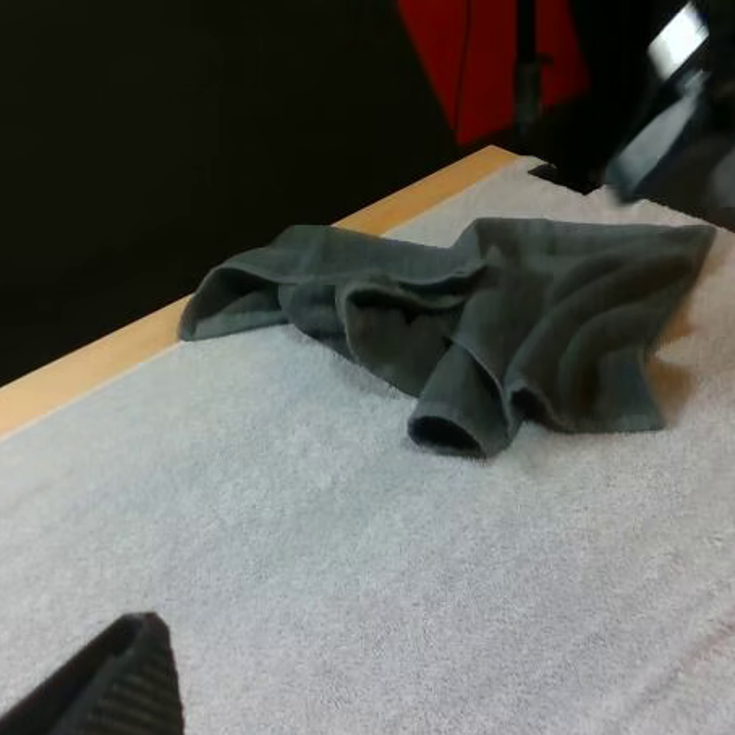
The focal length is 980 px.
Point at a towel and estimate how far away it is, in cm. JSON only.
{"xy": [496, 326], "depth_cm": 59.6}
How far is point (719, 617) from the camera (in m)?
0.46
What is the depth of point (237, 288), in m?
0.70
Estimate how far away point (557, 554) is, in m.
0.51
